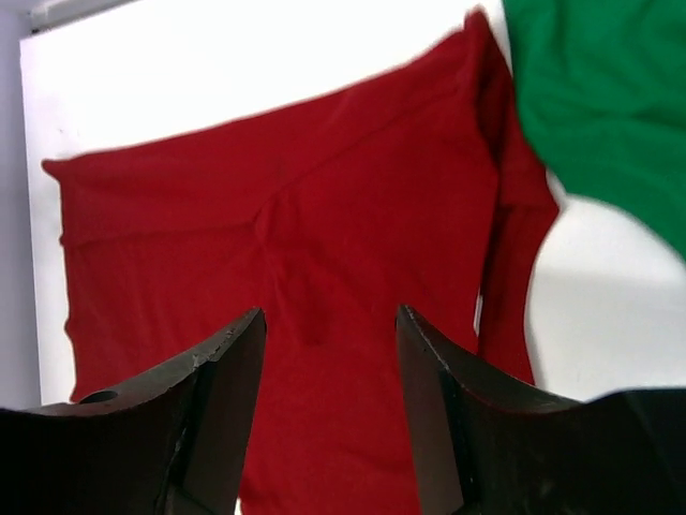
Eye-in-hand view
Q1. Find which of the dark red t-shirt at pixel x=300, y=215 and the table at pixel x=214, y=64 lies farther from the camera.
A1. The table

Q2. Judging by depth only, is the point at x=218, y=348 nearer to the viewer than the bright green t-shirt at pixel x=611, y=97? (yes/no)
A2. Yes

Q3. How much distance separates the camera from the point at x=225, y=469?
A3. About 9.7 centimeters

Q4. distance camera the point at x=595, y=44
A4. About 20.5 centimeters

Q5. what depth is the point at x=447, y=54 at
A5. About 22.9 centimeters

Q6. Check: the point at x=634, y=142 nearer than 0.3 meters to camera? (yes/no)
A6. Yes

